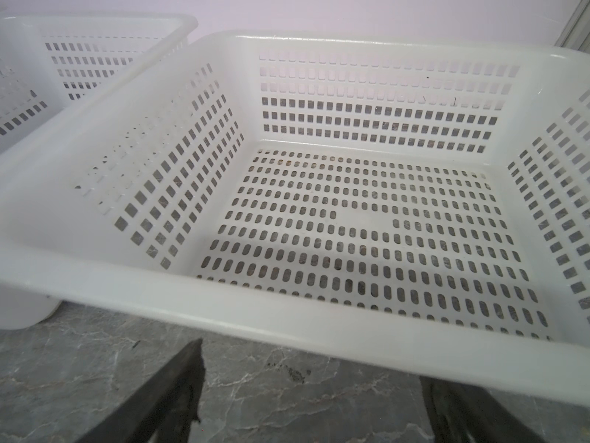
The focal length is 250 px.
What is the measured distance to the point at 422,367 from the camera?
0.213 feet

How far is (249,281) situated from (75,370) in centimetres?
11.5

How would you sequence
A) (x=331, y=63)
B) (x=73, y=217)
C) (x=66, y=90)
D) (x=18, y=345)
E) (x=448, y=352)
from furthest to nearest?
(x=66, y=90) > (x=331, y=63) > (x=18, y=345) > (x=73, y=217) > (x=448, y=352)

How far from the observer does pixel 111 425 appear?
6.6cm

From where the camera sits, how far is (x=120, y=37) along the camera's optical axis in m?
0.314

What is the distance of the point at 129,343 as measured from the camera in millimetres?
176

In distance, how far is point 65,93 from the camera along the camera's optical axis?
1.182 feet

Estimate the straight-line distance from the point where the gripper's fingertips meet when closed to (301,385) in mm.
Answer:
73

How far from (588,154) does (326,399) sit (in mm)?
247

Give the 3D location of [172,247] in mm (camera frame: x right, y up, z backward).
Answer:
(-88, -17, -188)

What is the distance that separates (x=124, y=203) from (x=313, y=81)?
0.206 metres

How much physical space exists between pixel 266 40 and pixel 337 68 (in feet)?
0.252

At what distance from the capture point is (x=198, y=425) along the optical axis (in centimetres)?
14.6

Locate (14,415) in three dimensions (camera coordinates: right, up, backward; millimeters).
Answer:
(-159, -103, -157)

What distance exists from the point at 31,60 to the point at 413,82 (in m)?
0.473

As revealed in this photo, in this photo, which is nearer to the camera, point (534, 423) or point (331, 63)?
point (534, 423)

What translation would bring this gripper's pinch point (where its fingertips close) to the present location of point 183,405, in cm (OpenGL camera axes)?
(-4.3, -1.2, 0.6)

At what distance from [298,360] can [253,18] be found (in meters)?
0.419

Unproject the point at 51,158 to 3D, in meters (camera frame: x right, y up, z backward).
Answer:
(-0.117, 0.028, -0.126)

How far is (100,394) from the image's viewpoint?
15.9cm

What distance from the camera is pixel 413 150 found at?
0.272 metres

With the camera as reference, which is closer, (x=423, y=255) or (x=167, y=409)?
(x=167, y=409)

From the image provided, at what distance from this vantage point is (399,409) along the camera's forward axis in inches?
5.62

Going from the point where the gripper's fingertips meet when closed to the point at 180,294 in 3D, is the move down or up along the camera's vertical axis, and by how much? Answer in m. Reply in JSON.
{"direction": "up", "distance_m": 0.026}

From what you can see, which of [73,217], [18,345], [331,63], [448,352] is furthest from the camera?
[331,63]

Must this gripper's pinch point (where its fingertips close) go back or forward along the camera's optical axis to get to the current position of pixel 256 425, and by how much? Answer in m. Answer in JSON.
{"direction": "forward", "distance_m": 0.048}

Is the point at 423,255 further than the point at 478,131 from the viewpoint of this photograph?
No
